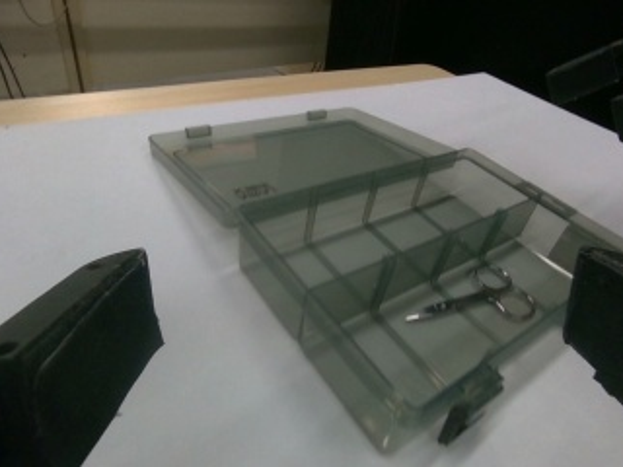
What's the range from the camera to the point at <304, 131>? 37.4 centimeters.
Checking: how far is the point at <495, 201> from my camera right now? 30.7 centimeters.
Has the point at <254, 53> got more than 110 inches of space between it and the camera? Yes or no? No.
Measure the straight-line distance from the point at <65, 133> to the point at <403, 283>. 27.6 centimeters.
